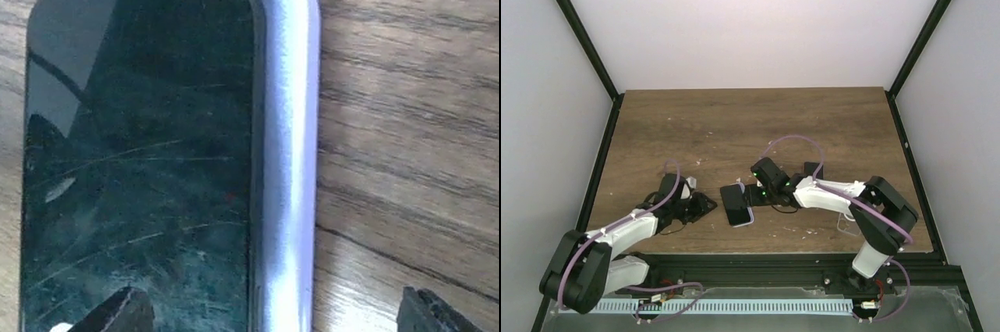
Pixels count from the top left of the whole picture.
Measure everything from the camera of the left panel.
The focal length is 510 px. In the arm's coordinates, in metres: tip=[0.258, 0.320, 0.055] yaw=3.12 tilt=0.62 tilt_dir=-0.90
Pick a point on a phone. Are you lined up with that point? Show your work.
Phone: at (140, 202)
Going straight down, the gripper lands at: (337, 274)
Gap right in the image ≈ -0.046 m
Gap up in the image ≈ 0.019 m
Image right, in the arm's axes = (cos(yaw), sin(yaw)) = (cos(3.12), sin(3.12)) = (-1.000, 0.022)
Image up, in the arm's axes = (-sin(yaw), cos(yaw)) = (-0.022, -1.000)
Move = gap right × image right + gap up × image up = -0.046 × (-1.000, 0.022) + 0.019 × (-0.022, -1.000) = (0.046, -0.020) m
Goal = tip + move = (0.258, 0.320) + (0.046, -0.020) = (0.304, 0.300) m
Distance to move = √(0.046² + (-0.020)²) = 0.050 m
Lined up (within 0.02 m)? 0.050 ≥ 0.02, so no
